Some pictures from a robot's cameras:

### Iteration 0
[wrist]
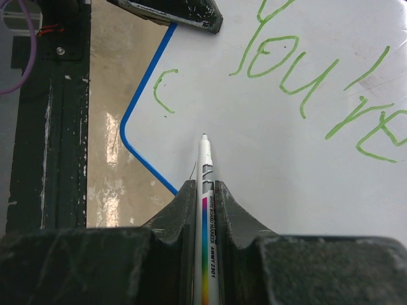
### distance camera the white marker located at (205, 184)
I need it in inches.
5.3

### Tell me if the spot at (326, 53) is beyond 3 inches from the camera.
Yes


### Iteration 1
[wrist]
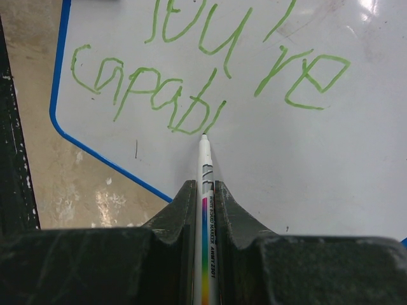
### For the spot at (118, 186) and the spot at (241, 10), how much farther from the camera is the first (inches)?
9.8


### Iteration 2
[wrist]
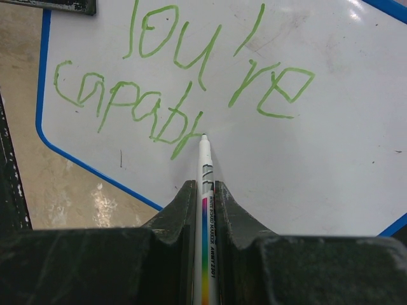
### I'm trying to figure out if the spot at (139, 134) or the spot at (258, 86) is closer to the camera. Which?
spot at (258, 86)

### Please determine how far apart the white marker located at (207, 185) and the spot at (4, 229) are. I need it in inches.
15.0

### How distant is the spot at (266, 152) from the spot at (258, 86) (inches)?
1.7


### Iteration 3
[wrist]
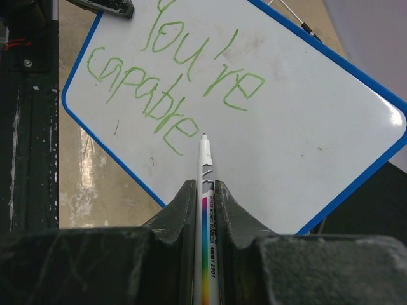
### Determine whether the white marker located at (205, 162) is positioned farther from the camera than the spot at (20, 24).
No

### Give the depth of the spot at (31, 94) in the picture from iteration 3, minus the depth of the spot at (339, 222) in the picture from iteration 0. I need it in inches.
10.8

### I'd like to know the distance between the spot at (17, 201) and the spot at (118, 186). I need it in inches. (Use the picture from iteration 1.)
5.6

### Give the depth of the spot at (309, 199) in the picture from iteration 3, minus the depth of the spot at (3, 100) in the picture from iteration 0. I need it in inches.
-7.8

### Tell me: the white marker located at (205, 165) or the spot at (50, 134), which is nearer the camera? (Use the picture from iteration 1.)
white marker located at (205, 165)

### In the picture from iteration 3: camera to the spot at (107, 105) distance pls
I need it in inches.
10.8

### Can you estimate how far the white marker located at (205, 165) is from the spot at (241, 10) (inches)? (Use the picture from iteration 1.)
3.5

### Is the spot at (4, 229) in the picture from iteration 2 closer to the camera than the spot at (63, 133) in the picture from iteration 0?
Yes

